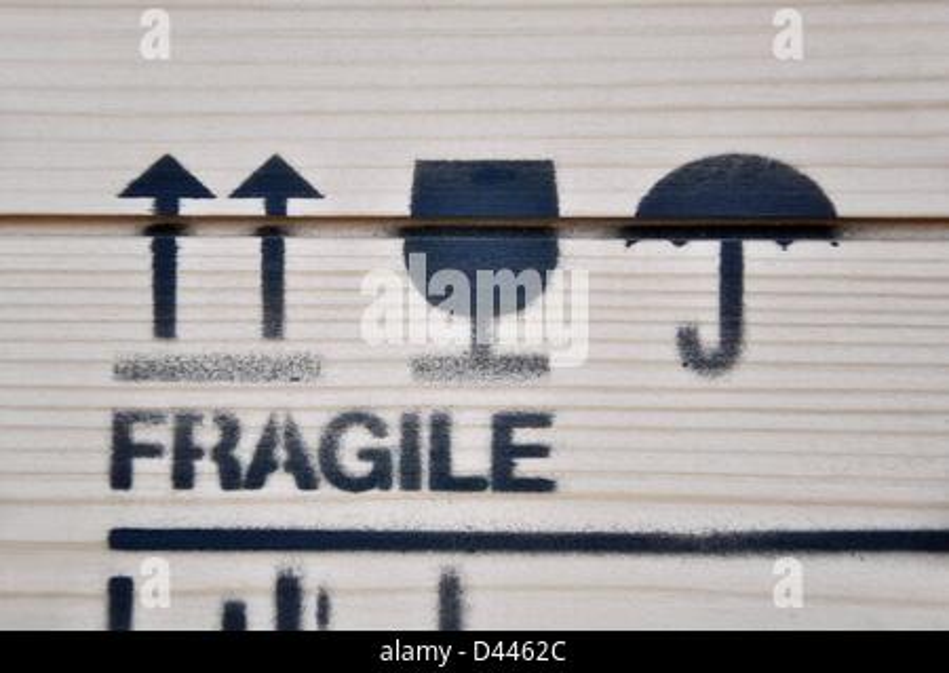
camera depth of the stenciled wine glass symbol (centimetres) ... 62.7
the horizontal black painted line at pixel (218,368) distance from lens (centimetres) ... 62.7
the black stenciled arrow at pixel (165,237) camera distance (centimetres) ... 62.9
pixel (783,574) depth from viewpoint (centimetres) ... 62.1
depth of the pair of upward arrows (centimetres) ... 62.8
